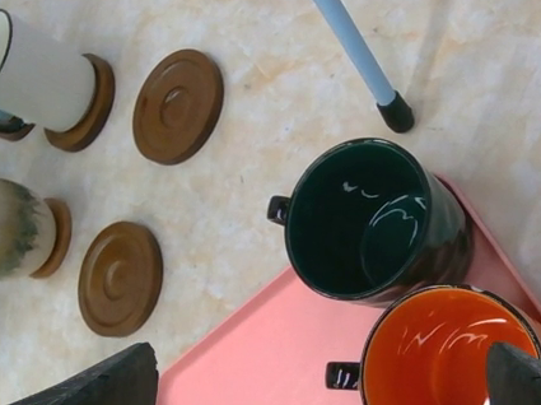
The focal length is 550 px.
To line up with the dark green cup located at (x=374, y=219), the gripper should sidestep right.
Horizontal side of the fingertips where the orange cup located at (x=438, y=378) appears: right
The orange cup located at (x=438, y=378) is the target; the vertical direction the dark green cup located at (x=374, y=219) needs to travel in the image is down.
